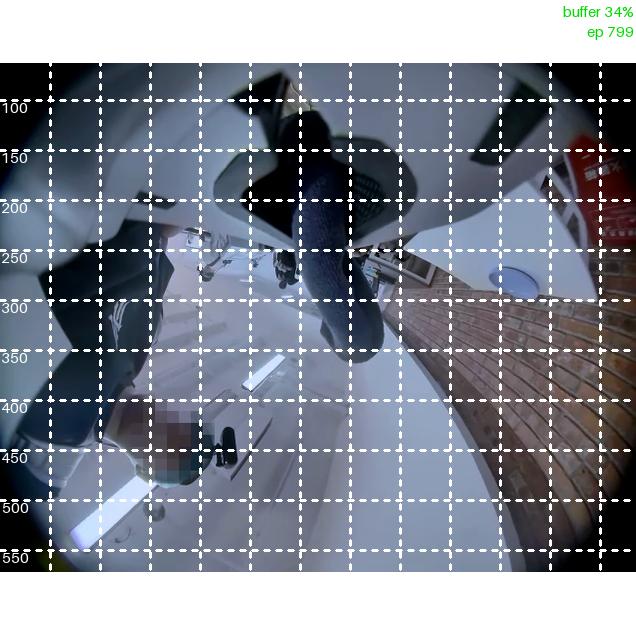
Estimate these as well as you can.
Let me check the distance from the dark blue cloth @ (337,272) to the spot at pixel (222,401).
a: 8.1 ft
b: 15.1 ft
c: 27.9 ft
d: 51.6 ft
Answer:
a
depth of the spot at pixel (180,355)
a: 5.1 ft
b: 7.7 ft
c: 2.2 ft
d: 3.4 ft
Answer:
b
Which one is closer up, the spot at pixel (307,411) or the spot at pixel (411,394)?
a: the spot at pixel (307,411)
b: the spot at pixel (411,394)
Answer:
b
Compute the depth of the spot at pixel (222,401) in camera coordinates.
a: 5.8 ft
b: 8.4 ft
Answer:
a
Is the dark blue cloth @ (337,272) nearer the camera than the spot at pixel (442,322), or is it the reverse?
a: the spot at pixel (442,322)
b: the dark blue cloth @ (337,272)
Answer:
b
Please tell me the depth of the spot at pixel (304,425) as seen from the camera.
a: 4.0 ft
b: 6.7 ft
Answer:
b
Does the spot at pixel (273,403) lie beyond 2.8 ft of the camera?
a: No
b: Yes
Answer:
b
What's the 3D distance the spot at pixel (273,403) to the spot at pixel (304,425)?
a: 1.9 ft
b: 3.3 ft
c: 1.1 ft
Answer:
a
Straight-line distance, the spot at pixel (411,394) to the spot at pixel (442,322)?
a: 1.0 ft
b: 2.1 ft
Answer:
b
